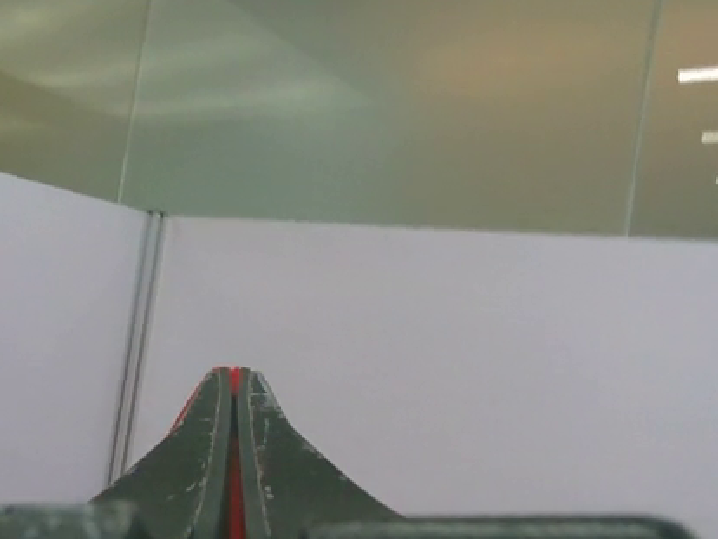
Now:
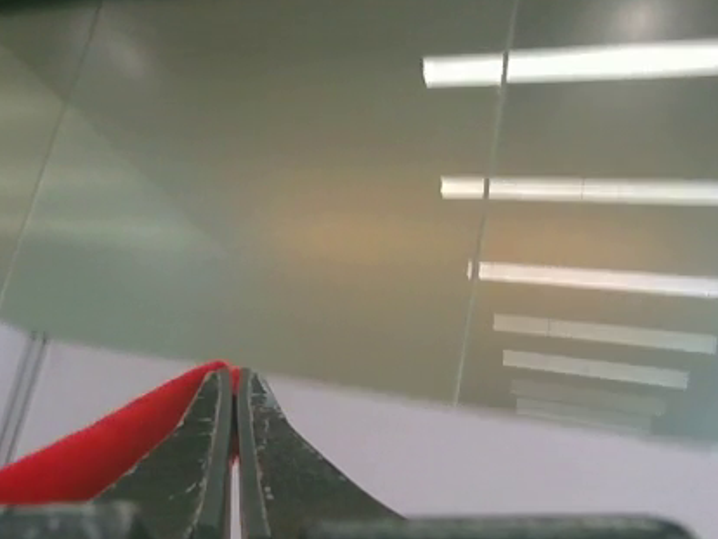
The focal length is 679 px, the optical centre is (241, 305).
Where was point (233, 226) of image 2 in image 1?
[348, 64]
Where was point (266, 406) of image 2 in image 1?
on the gripper
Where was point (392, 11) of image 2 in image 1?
out of view
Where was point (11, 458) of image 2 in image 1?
[146, 336]
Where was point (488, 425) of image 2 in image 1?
[671, 262]
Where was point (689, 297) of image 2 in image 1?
out of view
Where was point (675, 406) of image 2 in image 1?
out of view
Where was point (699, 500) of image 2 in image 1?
out of view
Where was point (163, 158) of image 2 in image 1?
[266, 0]
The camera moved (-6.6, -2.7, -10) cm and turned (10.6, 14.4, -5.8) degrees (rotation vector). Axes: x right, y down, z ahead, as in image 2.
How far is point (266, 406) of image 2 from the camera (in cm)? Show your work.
In image 1: it moves with the camera, so can't triangulate
Depth by eye: about 11.9 cm
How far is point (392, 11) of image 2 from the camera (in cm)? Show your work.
In image 1: out of view, so can't triangulate
Depth by eye: about 125.9 cm
